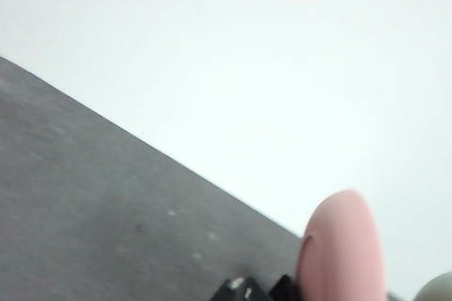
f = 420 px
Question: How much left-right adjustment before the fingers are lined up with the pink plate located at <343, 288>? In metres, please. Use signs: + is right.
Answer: 0.068

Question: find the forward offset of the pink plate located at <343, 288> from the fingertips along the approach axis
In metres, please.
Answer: 0.140

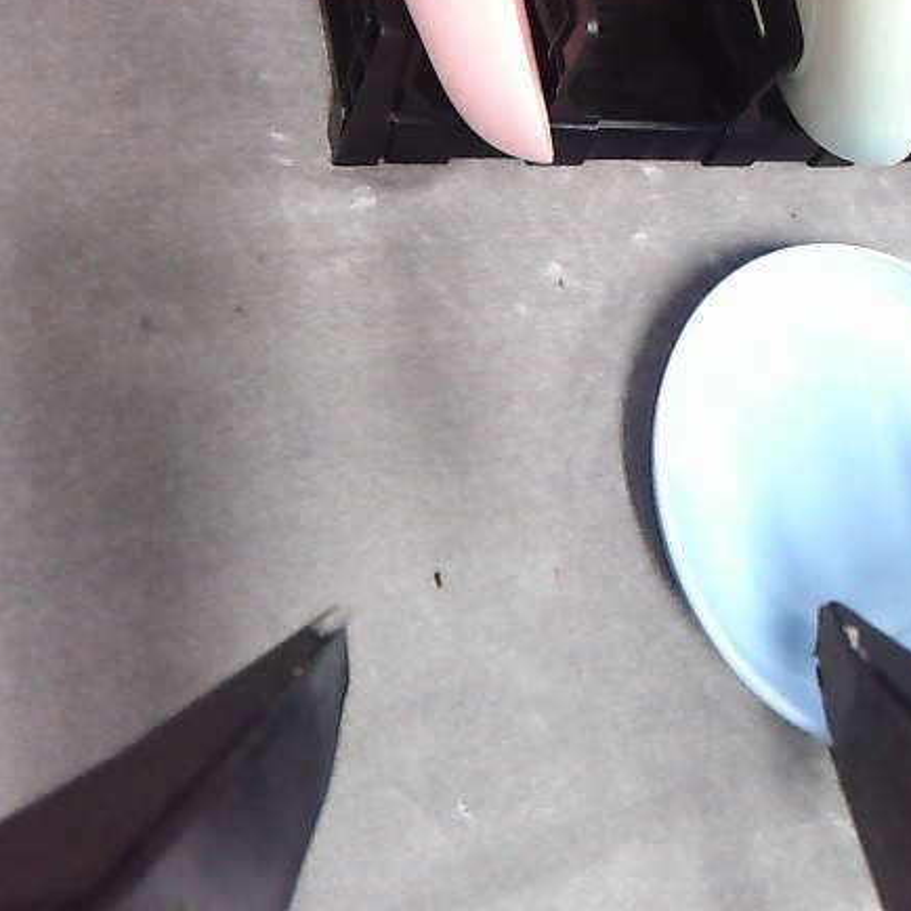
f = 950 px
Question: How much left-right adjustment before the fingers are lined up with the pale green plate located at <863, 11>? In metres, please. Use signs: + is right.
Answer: 0.083

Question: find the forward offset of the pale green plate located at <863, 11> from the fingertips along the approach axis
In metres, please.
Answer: 0.207

